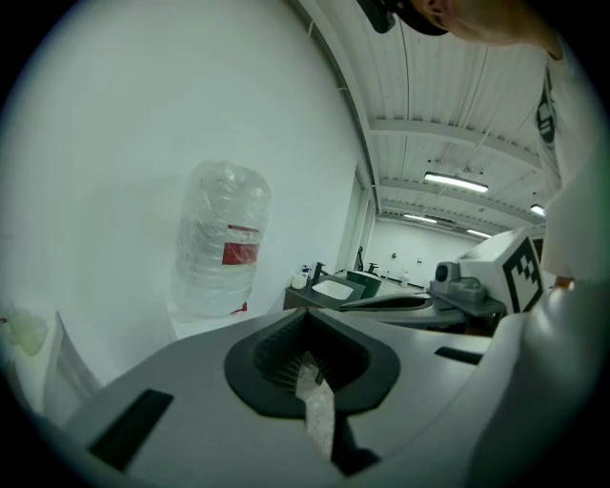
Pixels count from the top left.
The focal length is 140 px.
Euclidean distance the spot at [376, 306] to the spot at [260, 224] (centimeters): 37
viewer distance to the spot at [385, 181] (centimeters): 303
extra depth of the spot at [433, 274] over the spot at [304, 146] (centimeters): 320
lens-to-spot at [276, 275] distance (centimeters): 90
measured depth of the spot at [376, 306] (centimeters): 13
